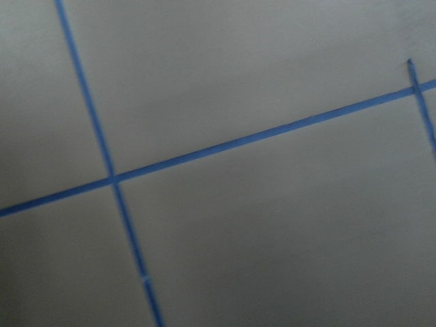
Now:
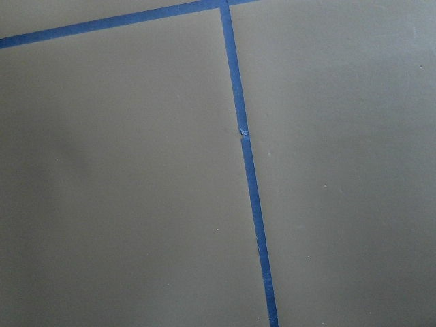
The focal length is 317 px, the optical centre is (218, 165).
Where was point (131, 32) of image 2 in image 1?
[46, 209]
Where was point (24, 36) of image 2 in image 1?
out of view
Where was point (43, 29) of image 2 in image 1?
out of view
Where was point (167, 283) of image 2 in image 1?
out of view
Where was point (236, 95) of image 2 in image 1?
[133, 249]
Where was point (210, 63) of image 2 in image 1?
[109, 226]
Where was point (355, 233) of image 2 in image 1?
out of view
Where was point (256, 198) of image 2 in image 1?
out of view
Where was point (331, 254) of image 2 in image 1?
out of view
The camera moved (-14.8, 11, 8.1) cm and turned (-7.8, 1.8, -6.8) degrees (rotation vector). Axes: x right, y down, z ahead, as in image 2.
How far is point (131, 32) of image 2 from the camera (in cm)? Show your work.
Same point in image 1: (46, 209)
Lens distortion: small
Corrected for the turn = (46, 209) rotated by (7.8, -1.8, 6.8) degrees = (32, 145)
Parallax in y = 145 - 32 = 113 px
Pixels from centre = 145 - 165 = -20 px
Depth = (focal length * move down - pixels from centre * move ahead) / parallax = (317 * 11 - (-20) * 8.1) / 113 = (3487 - (-162)) / 113 = 3649 / 113 = 32.3 cm
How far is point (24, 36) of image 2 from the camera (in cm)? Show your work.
Same point in image 1: out of view, so can't triangulate
Estimated depth: about 32.4 cm
